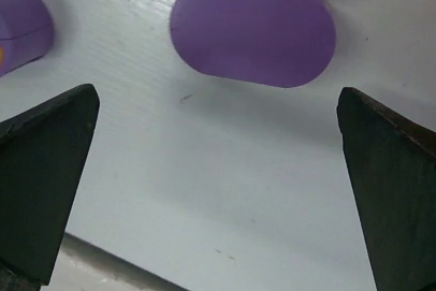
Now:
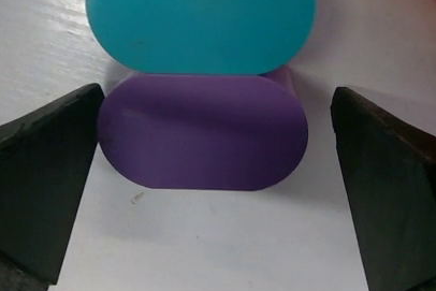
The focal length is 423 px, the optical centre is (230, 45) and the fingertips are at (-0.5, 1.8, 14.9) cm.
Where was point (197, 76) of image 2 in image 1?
out of view
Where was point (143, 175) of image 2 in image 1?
[199, 59]
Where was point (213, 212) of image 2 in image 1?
[246, 115]
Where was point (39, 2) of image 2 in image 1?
out of view
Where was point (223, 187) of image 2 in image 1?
[261, 80]
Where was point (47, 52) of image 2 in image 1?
out of view
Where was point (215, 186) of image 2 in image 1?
[255, 78]
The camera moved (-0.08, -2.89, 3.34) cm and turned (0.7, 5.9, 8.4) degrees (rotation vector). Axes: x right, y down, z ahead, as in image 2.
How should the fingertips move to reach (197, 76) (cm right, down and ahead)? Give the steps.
In image 1: out of view, so can't triangulate
Estimated depth ≈ 12.2 cm
Right of the camera = (x - centre x) × depth / focal length = (197 - 230) × 12.2 / 423 = -1.0 cm
Down from the camera = (y - centre y) × depth / focal length = (76 - 45) × 12.2 / 423 = 0.9 cm
Offset = (right, down, depth) - fingertips = (-1.0, 0.9, 12.2) - (-0.5, 1.8, 14.9) = (-0.5, -0.9, -2.7) cm
If I closed now, would that point be between the fingertips? no
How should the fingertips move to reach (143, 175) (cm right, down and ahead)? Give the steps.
In image 1: (199, 59)
Lens distortion: small
With the camera's turn undone = (199, 59) rotated by (-0.7, -5.9, -8.4) degrees = (158, 72)
Disparity in y = 72 - 175 = -103 px
Pixels from centre = 72 - 45 = 27 px
Depth = (focal length × move down - pixels from centre × move ahead) / disparity = (423 × (-2.89) - 27 × 3.34) / (-103) = (-1222.47 - 90.18) / (-103) = -1312.65 / (-103) = 12.7 cm
Right of the camera = (x - centre x) × depth / focal length = (143 - 230) × 12.7 / 423 = -2.6 cm
Down from the camera = (y - centre y) × depth / focal length = (175 - 45) × 12.7 / 423 = 3.9 cm
Offset = (right, down, depth) - fingertips = (-2.6, 3.9, 12.7) - (-0.5, 1.8, 14.9) = (-2.1, 2.1, -2.2) cm
If I closed now, would that point be between the fingertips? maybe
